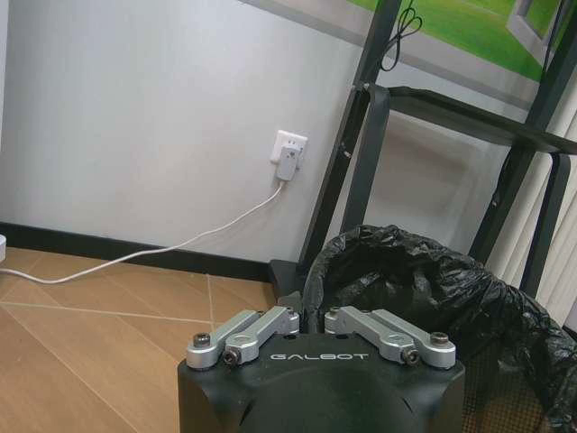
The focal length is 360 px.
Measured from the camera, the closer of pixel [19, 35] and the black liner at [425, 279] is the black liner at [425, 279].
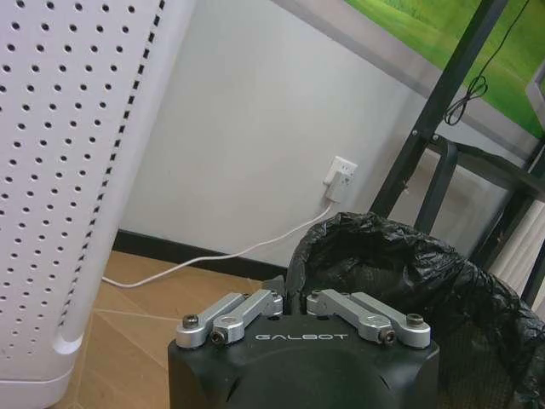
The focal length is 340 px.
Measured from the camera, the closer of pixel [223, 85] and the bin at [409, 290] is the bin at [409, 290].
